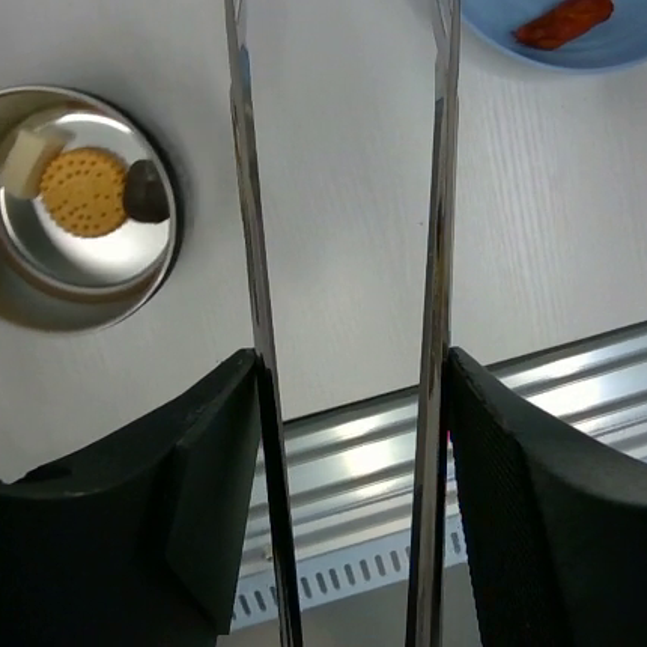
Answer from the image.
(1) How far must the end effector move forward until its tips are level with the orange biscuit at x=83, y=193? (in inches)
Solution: 6.3 in
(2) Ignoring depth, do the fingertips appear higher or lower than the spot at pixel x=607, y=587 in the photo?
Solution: higher
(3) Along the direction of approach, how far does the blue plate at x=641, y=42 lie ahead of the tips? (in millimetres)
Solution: 232 mm
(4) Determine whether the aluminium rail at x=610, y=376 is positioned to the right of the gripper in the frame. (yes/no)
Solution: yes
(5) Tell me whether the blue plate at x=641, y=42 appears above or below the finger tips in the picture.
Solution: above
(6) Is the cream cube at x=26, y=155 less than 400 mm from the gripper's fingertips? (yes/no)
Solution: yes
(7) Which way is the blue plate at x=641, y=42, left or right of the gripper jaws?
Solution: right
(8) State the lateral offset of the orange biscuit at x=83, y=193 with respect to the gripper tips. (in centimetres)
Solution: left by 14.6 cm
